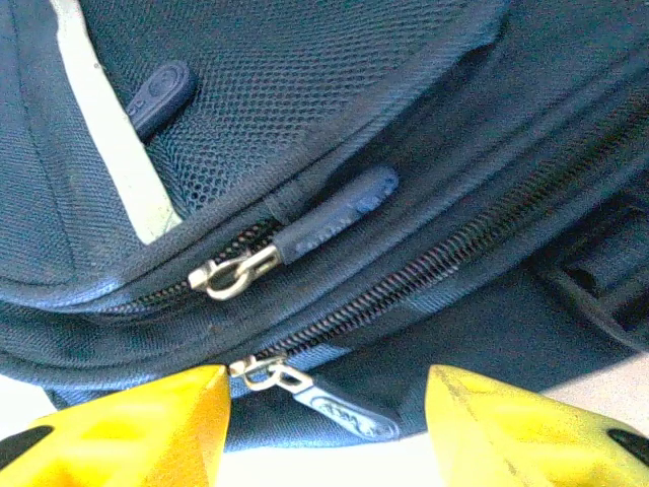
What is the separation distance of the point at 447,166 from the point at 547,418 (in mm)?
54

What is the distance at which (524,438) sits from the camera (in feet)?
0.237

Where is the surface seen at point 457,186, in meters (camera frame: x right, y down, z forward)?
(0.030, -0.013, 0.089)

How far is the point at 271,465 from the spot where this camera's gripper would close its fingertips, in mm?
152

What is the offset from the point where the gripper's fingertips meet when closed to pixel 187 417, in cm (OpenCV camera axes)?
(-2.5, -0.3, -2.5)

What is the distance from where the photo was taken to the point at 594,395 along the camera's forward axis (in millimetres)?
161

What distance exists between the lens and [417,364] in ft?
0.378

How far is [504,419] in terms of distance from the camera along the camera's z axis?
2.79 inches

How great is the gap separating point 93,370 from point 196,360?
1.12 inches

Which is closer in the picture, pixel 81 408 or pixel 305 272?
pixel 81 408

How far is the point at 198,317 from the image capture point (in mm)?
98

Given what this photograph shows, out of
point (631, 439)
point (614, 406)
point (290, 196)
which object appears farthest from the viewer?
point (614, 406)

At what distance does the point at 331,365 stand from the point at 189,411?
0.051m

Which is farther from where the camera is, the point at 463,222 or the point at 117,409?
the point at 463,222

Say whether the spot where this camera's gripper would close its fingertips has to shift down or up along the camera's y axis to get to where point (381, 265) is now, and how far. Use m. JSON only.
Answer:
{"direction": "up", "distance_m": 0.028}

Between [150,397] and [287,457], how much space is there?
16.4 cm

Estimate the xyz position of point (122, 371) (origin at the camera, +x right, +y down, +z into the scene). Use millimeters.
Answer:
(-50, 32, 99)

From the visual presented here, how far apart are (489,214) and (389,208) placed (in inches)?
0.95

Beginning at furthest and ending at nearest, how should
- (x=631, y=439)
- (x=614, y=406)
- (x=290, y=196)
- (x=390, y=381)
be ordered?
(x=614, y=406) → (x=390, y=381) → (x=290, y=196) → (x=631, y=439)

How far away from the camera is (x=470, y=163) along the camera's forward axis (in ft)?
0.292

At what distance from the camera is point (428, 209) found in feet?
0.294

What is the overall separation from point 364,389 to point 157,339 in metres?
0.058

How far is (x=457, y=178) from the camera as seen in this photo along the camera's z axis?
8.9cm

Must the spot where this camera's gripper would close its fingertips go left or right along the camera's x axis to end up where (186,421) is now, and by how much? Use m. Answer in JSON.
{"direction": "left", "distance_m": 0.025}

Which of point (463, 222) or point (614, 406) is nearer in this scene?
point (463, 222)

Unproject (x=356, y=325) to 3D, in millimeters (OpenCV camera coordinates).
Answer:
(8, 20, 97)

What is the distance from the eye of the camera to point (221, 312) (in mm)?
97
